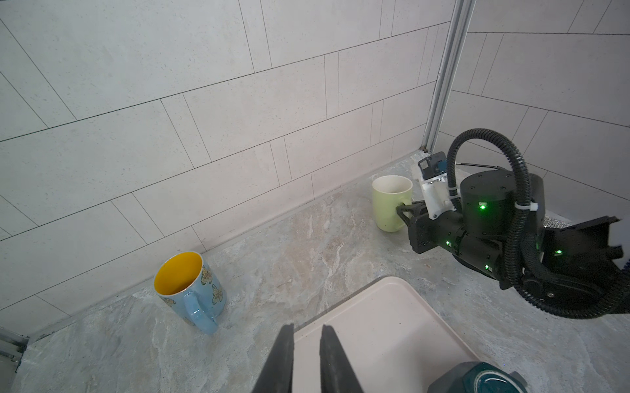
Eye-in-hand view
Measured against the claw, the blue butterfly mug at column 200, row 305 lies left.
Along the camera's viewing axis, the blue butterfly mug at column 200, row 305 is 364 mm out.
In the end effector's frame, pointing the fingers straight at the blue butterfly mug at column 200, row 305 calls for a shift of 168 mm to the left and 208 mm down.
